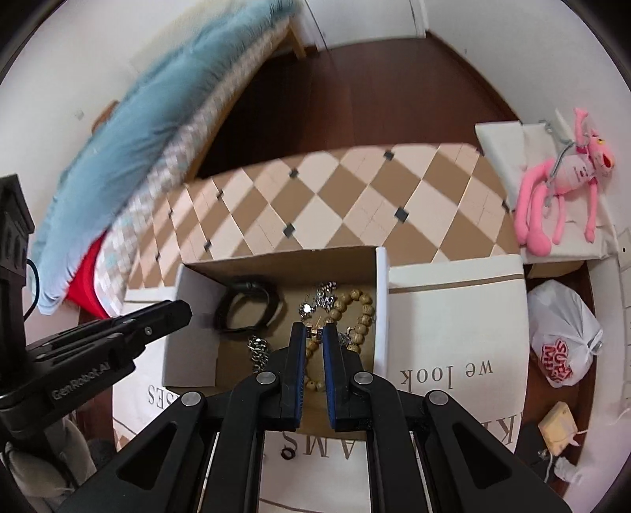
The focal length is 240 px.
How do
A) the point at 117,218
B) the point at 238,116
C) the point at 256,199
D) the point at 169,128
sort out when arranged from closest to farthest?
the point at 256,199, the point at 117,218, the point at 169,128, the point at 238,116

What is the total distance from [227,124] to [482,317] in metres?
1.636

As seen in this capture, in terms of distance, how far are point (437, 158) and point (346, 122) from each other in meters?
0.888

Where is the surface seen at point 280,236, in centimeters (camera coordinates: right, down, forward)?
(-3.6, -3.6, 26.6)

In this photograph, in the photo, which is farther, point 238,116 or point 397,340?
point 238,116

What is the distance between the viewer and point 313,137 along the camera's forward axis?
974 mm

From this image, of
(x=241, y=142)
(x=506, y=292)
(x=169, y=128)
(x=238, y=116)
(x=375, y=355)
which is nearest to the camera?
(x=375, y=355)

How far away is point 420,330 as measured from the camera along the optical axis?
0.185 meters

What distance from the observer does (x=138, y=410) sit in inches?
9.98

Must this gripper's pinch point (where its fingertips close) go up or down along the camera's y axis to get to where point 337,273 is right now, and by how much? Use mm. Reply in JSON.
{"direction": "up", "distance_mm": 33}

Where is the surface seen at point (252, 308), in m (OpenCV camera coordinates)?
(-0.062, 0.041, 0.243)

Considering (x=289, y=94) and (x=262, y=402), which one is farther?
(x=289, y=94)

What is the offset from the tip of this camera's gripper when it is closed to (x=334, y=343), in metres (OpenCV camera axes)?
(0.008, -0.004, -0.027)

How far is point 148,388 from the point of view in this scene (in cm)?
26.1

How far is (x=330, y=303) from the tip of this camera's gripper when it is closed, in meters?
0.087

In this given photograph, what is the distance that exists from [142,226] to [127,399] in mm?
349

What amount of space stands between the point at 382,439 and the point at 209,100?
0.823 m

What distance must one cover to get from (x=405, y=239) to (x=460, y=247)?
0.055m

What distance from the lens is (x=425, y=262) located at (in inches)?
7.98

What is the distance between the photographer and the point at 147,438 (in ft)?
0.139

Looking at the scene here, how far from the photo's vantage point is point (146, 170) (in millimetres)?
441

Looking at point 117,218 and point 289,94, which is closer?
point 117,218

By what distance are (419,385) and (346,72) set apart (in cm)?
164.4

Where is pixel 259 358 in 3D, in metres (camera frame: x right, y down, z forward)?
(-0.051, 0.085, 0.218)

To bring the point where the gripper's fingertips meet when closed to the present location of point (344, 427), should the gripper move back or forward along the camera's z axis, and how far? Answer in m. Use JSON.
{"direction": "back", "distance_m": 0.065}

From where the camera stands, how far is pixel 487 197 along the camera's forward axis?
19.8 cm

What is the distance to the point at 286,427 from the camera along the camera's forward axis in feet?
0.212
